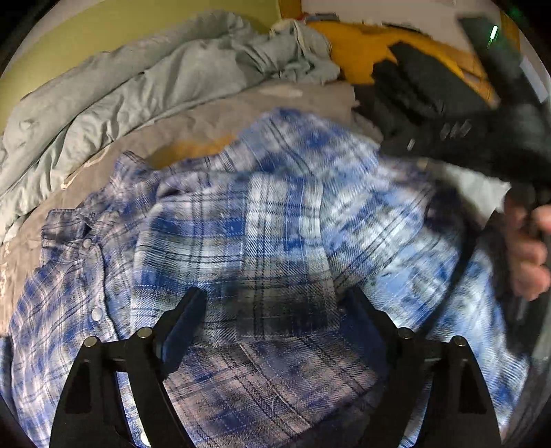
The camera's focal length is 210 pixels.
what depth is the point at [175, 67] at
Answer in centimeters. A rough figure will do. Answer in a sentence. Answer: The point at [175, 67] appears at a camera distance of 34cm.
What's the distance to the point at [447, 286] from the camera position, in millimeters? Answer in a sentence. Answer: The point at [447, 286] sits 101mm from the camera.
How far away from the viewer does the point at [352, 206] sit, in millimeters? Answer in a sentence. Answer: The point at [352, 206] is at a depth of 156mm.
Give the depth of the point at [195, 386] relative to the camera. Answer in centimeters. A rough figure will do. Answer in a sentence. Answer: Relative to the camera, the point at [195, 386] sits at a depth of 9cm.
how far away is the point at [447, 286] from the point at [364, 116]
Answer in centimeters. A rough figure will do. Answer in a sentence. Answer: The vector from the point at [364, 116] to the point at [447, 286] has a length of 30cm.
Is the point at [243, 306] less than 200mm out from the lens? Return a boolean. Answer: True
